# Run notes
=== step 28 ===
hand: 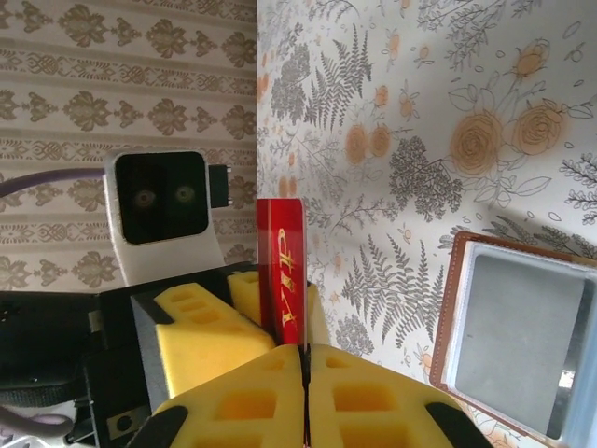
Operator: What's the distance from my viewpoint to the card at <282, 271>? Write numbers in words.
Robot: nine centimetres
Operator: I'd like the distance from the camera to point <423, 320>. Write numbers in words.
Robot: twenty-nine centimetres
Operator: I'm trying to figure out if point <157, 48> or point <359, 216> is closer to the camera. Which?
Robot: point <359, 216>
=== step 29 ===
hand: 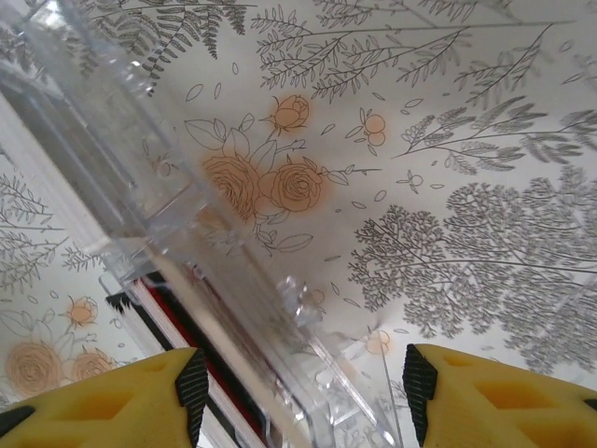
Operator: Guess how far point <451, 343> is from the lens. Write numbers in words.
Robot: twenty centimetres
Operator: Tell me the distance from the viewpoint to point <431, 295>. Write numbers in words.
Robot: twenty centimetres
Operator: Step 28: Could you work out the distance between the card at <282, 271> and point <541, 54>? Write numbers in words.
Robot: twenty centimetres
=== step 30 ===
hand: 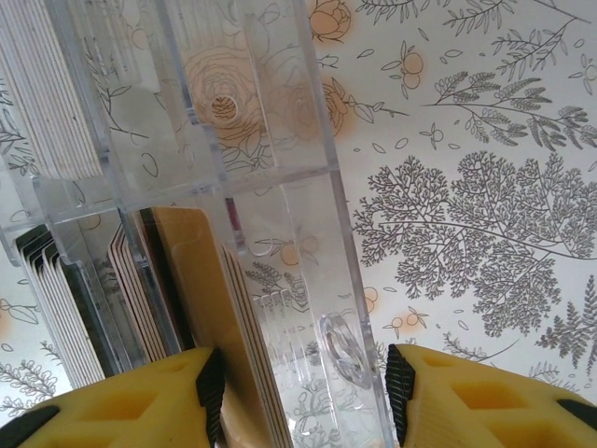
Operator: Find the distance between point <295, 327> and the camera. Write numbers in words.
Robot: eighteen centimetres
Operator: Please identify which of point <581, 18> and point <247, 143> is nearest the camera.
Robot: point <247, 143>
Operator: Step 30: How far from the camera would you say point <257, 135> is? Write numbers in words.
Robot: sixteen centimetres
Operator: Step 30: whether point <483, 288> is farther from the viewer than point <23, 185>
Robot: yes
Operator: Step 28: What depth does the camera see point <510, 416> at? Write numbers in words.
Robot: twenty centimetres
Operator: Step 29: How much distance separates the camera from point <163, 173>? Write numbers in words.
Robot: twenty-one centimetres
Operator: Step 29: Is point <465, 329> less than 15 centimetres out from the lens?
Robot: no
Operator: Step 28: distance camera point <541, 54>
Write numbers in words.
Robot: nineteen centimetres
